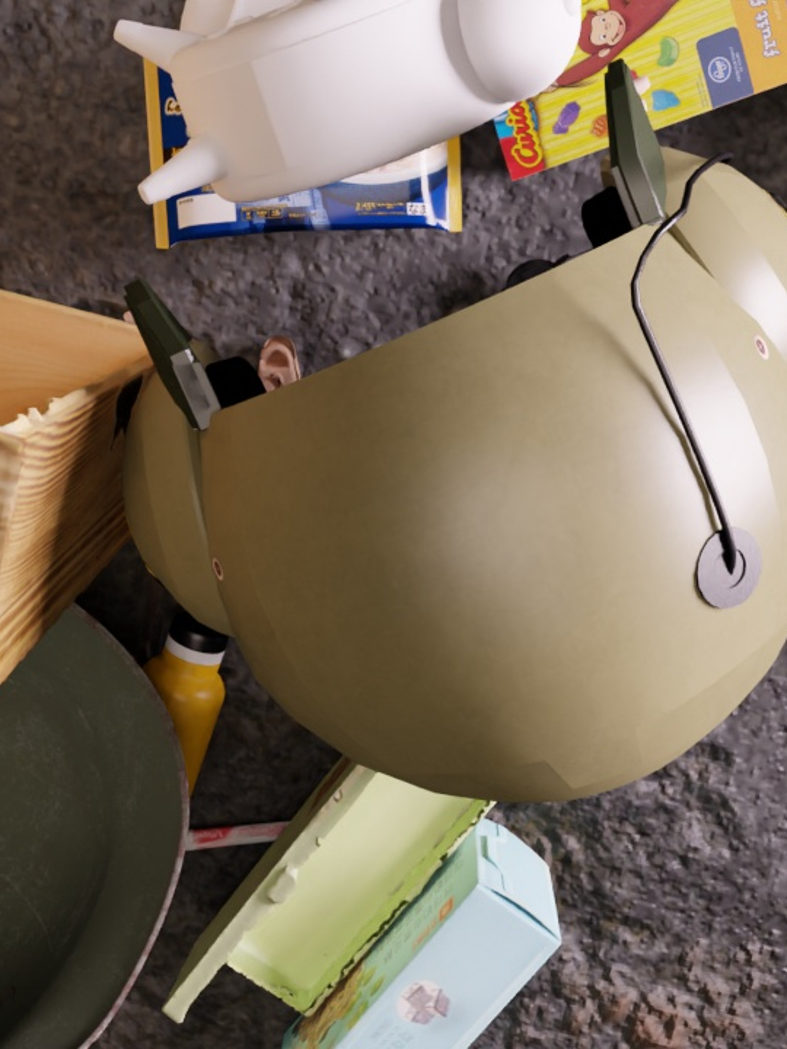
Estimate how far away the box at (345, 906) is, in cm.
63.1
